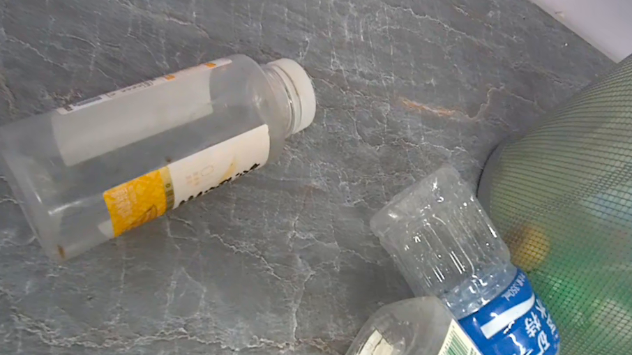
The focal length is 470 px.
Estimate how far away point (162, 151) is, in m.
0.207
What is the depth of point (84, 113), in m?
0.198
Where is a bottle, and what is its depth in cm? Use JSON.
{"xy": [107, 161], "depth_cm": 19.6}
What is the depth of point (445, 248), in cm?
26.8
